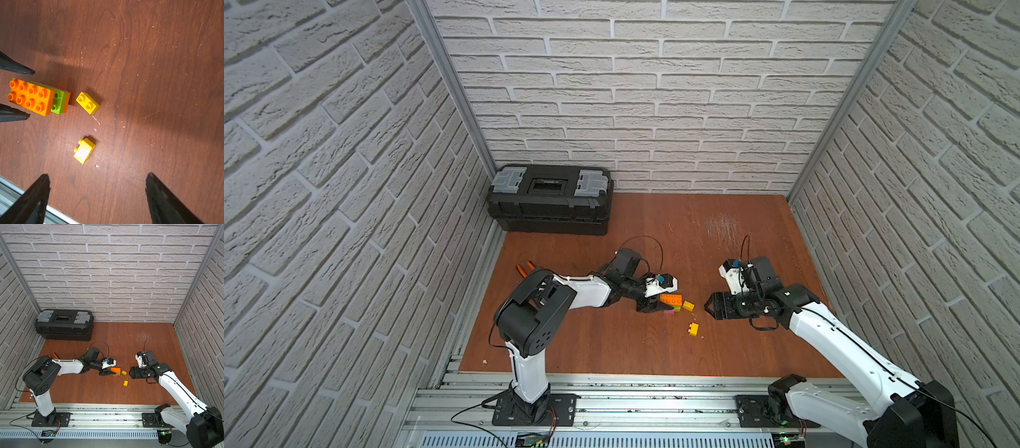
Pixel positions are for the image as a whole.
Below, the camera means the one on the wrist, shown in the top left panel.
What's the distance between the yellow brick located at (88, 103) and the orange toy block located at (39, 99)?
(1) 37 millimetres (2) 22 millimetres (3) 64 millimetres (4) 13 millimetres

3

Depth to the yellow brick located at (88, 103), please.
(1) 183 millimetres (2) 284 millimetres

1

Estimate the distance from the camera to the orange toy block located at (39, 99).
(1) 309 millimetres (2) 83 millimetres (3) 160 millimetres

3

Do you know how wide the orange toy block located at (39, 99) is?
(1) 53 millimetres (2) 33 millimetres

2

